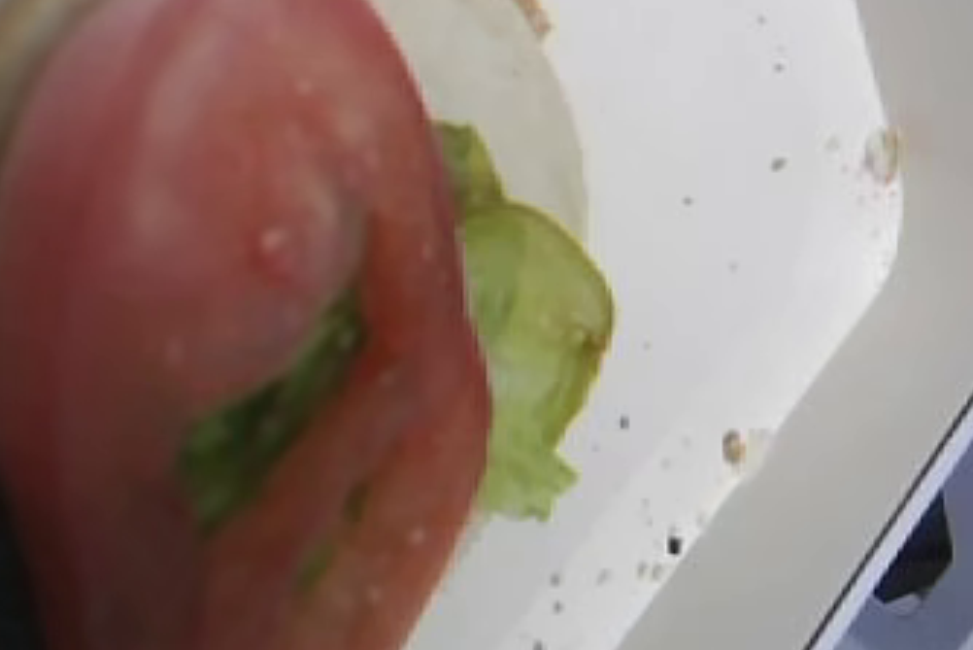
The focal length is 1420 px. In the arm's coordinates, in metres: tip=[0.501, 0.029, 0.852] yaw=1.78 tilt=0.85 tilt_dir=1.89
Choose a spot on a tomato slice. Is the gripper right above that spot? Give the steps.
Tomato slice: pixel (231, 415)
Spot straight below the gripper: (433, 421)
Offset right in the image ≈ -0.023 m
Offset up in the image ≈ 0.009 m
Image right, in the arm's axes = (cos(yaw), sin(yaw)) = (cos(1.78), sin(1.78)) = (-0.208, 0.978)
Image up, in the arm's axes = (-sin(yaw), cos(yaw)) = (-0.978, -0.208)
Move = offset right × image right + offset up × image up = -0.023 × (-0.208, 0.978) + 0.009 × (-0.978, -0.208) = (-0.004, -0.024) m
New position = tip + move = (0.501, 0.029) + (-0.004, -0.024) = (0.497, 0.005) m
Distance to move = √((-0.004)² + (-0.024)²) = 0.024 m
Lined up (within 0.02 m)? 0.024 ≥ 0.02, so no
